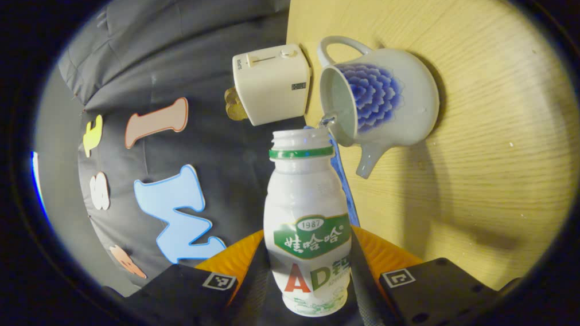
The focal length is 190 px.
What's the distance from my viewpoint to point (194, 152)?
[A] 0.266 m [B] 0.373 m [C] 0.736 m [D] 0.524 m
D
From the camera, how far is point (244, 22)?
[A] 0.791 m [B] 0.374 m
B
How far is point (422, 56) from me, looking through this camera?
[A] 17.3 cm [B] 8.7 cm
B
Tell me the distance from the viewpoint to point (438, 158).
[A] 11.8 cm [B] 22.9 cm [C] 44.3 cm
A
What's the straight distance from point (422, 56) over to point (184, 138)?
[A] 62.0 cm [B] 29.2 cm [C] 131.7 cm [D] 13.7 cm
A
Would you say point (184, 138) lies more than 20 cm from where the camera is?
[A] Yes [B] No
A
